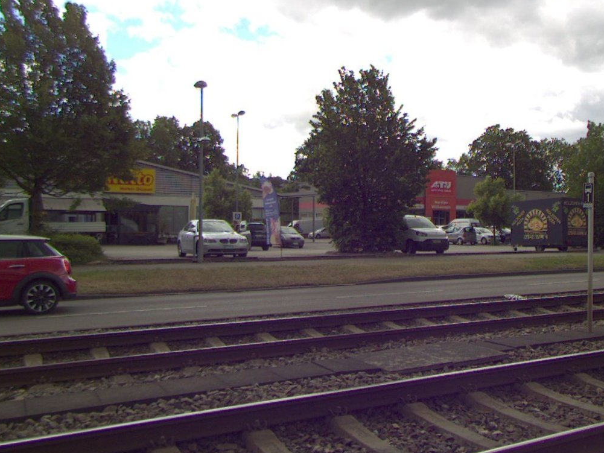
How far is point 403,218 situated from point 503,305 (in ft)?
55.6

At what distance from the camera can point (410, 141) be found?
24389mm

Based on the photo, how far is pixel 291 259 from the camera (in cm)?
1931

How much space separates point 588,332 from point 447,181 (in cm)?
7146

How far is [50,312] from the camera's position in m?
10.3

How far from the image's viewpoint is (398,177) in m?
23.8

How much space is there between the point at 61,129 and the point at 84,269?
7.79 meters

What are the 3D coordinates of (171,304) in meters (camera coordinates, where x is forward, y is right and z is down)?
(11.14, -2.39, 1.37)

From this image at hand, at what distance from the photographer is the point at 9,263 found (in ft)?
36.2

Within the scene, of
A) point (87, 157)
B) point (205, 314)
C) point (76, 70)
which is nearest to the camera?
point (205, 314)

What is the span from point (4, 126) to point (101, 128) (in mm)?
2668

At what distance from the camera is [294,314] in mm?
8267

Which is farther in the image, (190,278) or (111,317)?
(190,278)

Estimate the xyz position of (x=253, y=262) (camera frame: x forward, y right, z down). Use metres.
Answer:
(18.33, -1.44, 1.04)

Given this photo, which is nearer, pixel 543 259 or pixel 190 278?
pixel 190 278

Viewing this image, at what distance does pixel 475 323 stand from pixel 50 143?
15.2m

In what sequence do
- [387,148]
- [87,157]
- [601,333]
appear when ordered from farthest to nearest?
[387,148]
[87,157]
[601,333]

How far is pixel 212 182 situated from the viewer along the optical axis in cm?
4058

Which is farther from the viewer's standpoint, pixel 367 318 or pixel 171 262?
pixel 171 262

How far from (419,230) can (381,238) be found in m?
1.74

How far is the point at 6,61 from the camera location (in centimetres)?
1909

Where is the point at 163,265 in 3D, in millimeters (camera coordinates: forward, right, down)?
(17064, -3863, 1054)

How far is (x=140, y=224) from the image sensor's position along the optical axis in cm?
4849
